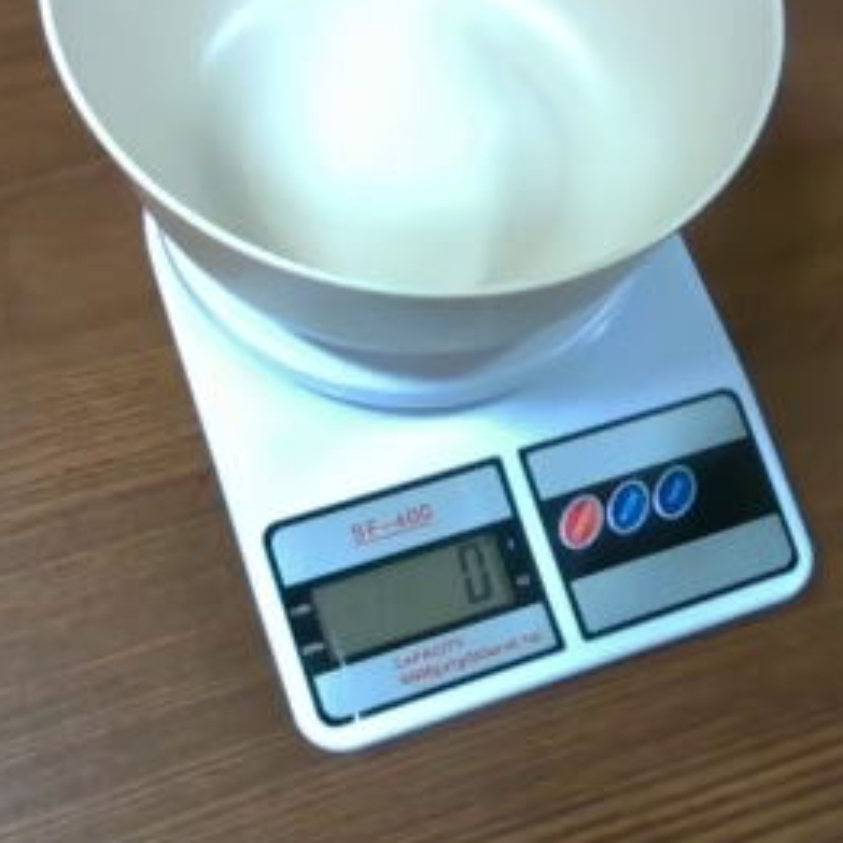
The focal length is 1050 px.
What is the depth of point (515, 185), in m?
0.292
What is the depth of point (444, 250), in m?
0.286
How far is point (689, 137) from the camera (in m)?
0.262
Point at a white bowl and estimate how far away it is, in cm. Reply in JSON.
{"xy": [418, 137], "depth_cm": 29.3}
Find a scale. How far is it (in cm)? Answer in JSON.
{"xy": [518, 518], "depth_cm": 28.6}
